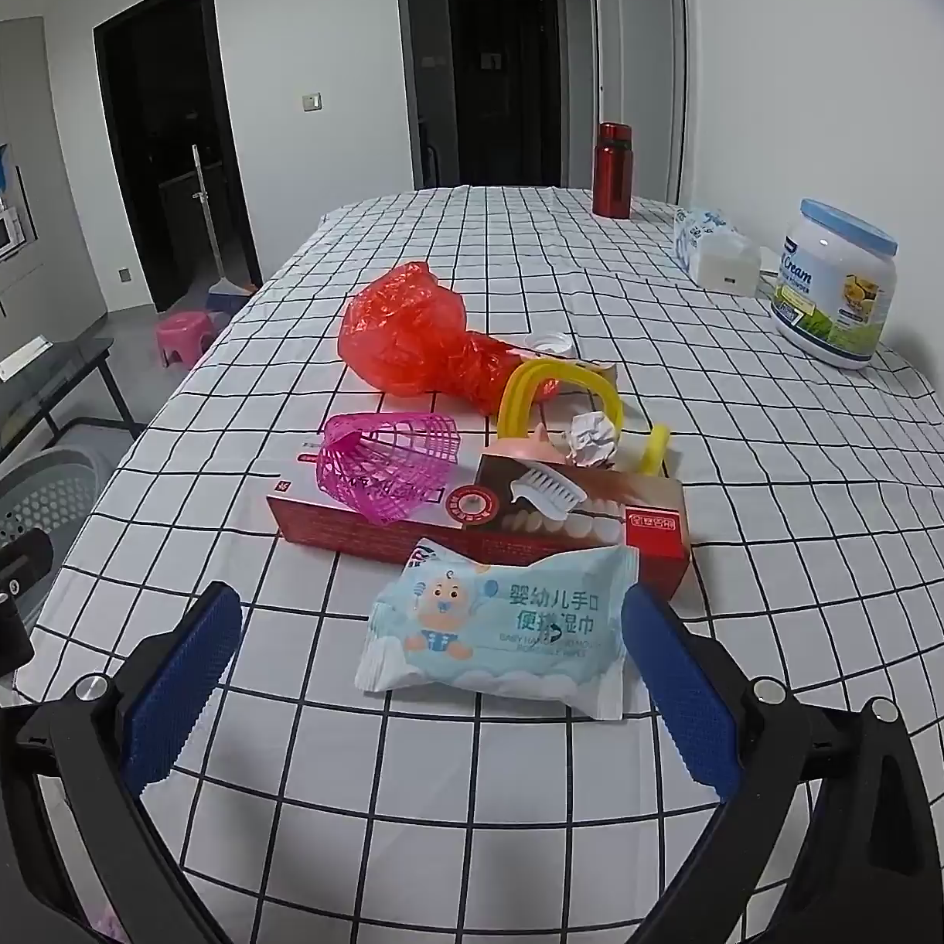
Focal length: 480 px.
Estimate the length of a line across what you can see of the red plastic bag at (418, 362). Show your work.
Real span ≈ 7.7 cm
Endpoints: (389, 393), (465, 313)
Span in the image = √((465 − 389)² + (393 − 313)²) = 110 px
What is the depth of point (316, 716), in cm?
18.4
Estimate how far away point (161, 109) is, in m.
2.019
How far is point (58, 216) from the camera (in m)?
1.945
